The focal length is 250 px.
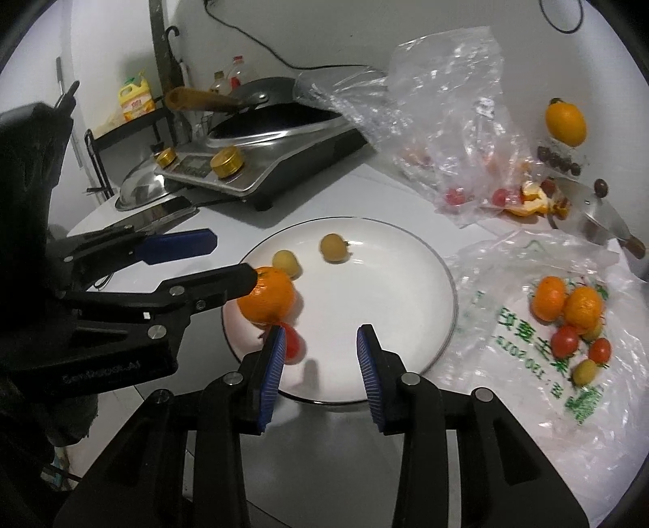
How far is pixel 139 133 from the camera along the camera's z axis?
0.81m

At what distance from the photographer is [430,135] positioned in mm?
277

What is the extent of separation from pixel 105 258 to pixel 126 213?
474mm

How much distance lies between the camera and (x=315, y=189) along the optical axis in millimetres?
366

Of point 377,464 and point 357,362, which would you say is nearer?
point 377,464

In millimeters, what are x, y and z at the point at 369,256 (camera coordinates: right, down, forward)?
(46, -9, 232)

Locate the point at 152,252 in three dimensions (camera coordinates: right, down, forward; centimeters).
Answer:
(-10.5, -0.8, 13.1)

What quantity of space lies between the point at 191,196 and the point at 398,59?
401mm

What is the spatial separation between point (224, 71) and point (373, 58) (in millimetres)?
500

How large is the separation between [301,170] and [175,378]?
0.998ft

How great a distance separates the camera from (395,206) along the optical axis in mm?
313

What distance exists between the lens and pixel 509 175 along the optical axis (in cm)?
25.5

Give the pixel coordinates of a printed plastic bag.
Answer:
(568,366)

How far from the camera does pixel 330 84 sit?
0.38m

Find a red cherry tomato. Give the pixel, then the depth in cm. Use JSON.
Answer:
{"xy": [293, 343], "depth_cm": 15.8}

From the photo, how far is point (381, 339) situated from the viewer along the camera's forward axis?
0.17 metres

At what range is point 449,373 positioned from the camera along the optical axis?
0.14m

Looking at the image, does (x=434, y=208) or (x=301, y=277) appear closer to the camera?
(x=301, y=277)

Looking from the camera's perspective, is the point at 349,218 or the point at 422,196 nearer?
the point at 349,218
